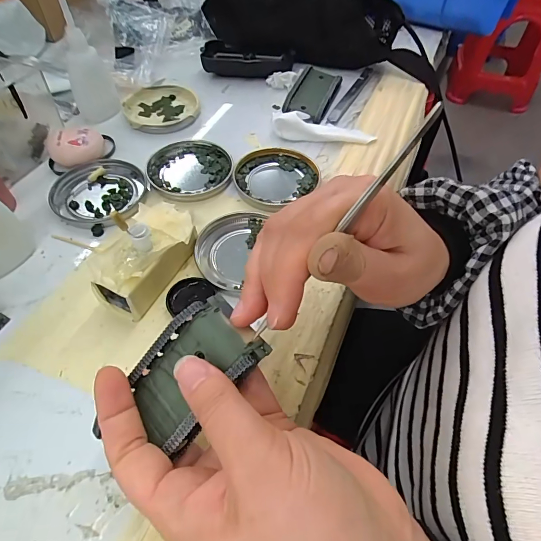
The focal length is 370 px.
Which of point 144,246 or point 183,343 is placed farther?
point 144,246

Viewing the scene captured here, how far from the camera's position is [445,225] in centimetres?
23.2

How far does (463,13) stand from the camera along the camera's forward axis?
519 millimetres

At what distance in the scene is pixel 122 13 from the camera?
47.8 cm

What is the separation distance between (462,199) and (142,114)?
0.34 meters

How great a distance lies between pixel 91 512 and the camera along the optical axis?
19.4cm

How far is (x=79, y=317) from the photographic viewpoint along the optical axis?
0.855ft

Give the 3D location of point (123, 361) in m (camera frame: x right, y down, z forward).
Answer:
(-0.096, 0.059, 0.242)

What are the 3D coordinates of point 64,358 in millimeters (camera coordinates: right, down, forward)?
(-135, 58, 243)

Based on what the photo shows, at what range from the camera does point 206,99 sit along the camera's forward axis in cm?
41.8

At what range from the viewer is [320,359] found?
0.25 meters

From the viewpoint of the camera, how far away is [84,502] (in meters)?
0.20

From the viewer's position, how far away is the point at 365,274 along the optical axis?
0.17 m

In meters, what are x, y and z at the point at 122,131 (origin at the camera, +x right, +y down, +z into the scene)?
(-0.156, -0.148, 0.392)

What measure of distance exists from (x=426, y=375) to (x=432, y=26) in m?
0.55

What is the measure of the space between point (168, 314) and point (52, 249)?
117 millimetres

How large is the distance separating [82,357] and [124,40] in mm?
411

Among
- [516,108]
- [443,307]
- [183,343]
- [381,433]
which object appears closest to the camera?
[183,343]

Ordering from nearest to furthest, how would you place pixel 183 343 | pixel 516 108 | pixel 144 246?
pixel 183 343
pixel 144 246
pixel 516 108

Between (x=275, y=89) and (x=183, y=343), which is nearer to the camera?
(x=183, y=343)

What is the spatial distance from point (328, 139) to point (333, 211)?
9.81 inches

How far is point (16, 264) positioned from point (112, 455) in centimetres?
19.4
